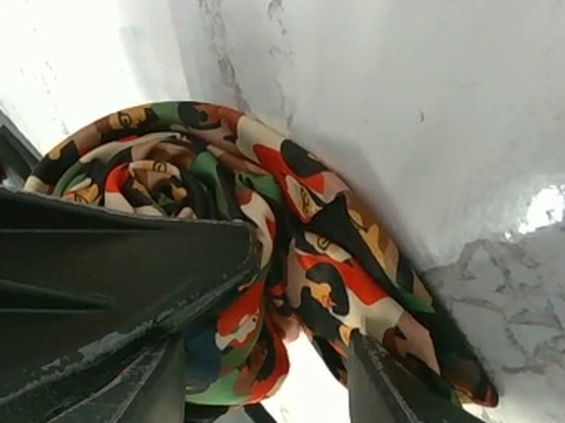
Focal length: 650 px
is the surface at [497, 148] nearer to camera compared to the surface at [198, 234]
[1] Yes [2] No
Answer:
1
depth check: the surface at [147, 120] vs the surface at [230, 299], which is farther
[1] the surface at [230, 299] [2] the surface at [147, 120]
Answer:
2
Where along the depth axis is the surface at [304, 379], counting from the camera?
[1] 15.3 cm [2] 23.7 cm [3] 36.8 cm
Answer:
2
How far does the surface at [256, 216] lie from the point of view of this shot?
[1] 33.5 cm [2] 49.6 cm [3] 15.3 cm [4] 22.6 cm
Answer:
3
